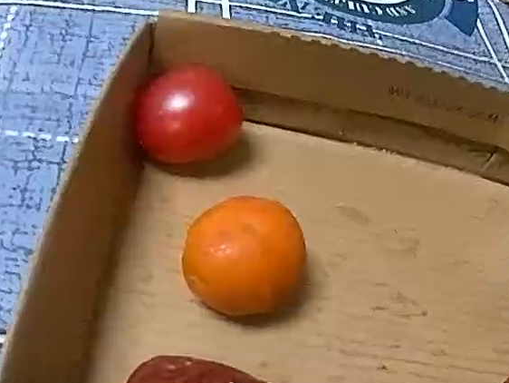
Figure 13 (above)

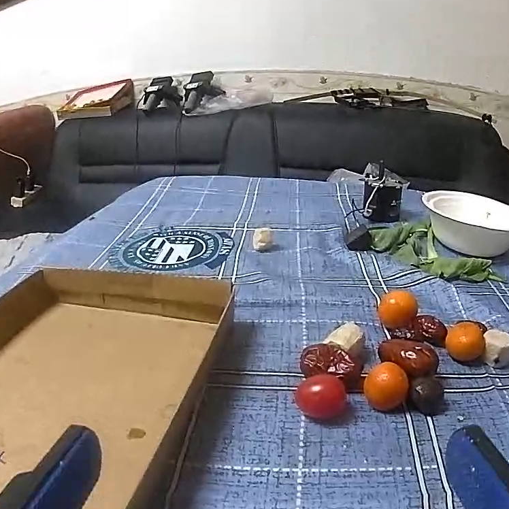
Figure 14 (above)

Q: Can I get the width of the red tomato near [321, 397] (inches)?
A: 1.3 inches
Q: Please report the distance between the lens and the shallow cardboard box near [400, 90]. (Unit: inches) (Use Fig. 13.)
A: 6.6 inches
